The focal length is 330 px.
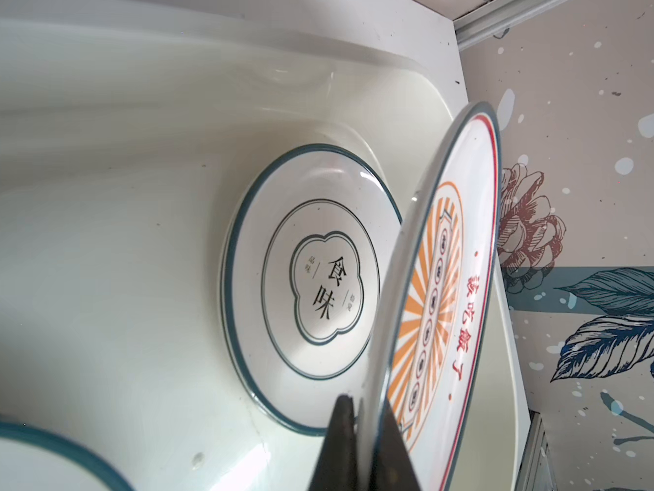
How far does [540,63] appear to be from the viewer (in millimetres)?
490

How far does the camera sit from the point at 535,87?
50.3 cm

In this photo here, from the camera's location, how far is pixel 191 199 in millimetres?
185

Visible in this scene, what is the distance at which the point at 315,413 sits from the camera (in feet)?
0.71

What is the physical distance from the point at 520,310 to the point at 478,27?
0.50 metres

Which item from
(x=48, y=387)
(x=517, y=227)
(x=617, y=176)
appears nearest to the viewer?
(x=48, y=387)

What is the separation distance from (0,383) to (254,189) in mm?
121

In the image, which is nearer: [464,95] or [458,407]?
[458,407]

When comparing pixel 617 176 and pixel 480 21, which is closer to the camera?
pixel 617 176

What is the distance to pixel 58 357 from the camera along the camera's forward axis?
0.14 m

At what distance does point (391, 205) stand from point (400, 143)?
0.164 feet

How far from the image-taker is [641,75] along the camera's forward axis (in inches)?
16.17

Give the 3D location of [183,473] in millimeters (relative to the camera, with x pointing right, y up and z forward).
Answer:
(-69, -103, 177)

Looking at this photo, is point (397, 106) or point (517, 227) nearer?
point (397, 106)

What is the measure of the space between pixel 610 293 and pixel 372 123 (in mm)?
539

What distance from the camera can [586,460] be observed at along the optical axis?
0.64 m

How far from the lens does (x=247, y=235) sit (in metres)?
0.19

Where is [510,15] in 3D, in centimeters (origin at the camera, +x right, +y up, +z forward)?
(30.2, 35.1, 49.1)

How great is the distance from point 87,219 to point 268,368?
0.11m

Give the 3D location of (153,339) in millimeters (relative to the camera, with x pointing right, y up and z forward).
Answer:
(-81, -41, 169)

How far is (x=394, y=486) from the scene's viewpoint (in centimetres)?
6.6

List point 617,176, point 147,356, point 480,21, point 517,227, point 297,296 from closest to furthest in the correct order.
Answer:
1. point 147,356
2. point 297,296
3. point 617,176
4. point 480,21
5. point 517,227

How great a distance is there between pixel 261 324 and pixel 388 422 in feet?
0.42
